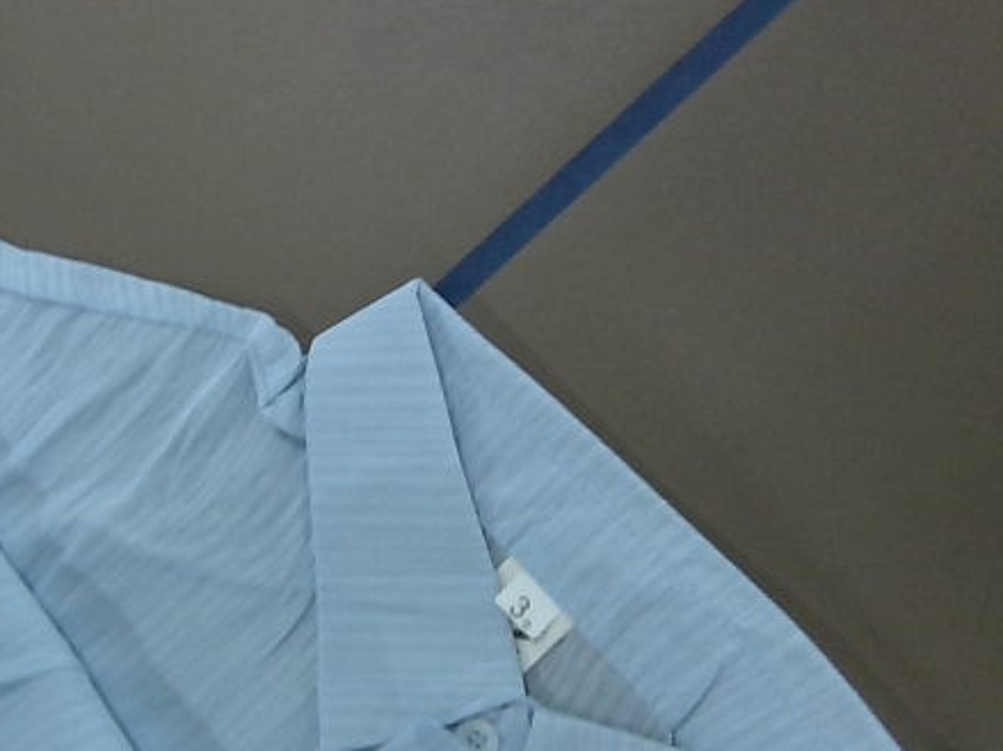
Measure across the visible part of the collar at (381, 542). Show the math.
Real size ≈ 11.4 cm
Endpoints: (331, 329), (422, 717)
Apparent size = sqrt((422 - 331)^2 + (717 - 329)^2) = 399 px
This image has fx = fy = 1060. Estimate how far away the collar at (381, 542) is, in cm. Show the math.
Depth = focal length * real size / apparent size = 1060 * 11.4 / 399 = 30.3 cm
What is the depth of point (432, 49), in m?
0.322
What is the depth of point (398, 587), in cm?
30.3
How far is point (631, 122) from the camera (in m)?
0.302
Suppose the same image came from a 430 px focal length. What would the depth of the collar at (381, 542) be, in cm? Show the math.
Depth = focal length * real size / apparent size = 430 * 11.4 / 399 = 12.3 cm
